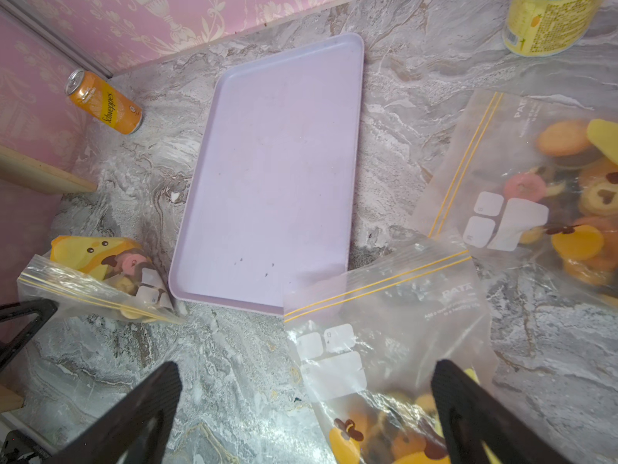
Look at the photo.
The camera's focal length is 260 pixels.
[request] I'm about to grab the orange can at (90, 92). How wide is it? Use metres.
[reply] 0.062 m
